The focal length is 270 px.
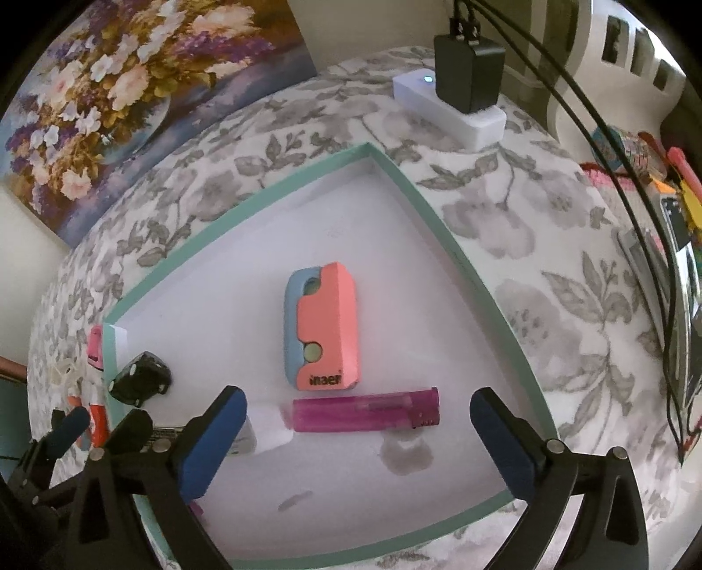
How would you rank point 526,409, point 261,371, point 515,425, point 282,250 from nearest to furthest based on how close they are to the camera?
point 515,425 → point 526,409 → point 261,371 → point 282,250

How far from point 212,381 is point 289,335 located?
0.254ft

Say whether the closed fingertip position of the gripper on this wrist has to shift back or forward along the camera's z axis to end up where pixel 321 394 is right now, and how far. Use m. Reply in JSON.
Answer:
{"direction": "forward", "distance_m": 0.020}

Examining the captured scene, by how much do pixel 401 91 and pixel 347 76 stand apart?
0.393ft

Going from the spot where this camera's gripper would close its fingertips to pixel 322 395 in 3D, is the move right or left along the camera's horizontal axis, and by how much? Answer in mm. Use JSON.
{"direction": "left", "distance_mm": 20}

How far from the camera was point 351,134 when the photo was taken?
0.211m

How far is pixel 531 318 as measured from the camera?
0.460 ft

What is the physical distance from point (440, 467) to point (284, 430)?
92 mm

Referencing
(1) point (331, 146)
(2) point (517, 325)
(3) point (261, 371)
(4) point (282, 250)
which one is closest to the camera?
(2) point (517, 325)

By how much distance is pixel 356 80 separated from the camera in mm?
246

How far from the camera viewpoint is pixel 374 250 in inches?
6.66

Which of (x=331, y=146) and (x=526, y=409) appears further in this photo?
(x=331, y=146)

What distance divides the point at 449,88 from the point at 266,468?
0.306 meters

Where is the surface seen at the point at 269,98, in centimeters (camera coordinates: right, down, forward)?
(-11.8, -28.7, 27.1)

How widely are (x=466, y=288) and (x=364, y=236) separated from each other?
0.074 m

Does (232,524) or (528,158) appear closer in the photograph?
(232,524)

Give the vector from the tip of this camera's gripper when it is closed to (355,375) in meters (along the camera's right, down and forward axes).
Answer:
(-0.001, -0.003, 0.004)

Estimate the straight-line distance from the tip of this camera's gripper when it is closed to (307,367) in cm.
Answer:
2.8

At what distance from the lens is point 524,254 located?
15.2 cm

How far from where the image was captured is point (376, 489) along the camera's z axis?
12.9 cm

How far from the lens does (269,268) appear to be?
0.594ft

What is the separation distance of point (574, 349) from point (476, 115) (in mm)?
190

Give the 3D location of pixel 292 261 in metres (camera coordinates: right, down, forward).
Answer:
(-0.043, -0.032, 0.179)

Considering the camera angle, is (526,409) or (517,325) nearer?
(526,409)

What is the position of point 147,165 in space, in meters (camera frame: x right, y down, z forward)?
(-0.333, -0.230, 0.287)

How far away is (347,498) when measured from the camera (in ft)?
0.425

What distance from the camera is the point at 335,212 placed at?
0.601 ft
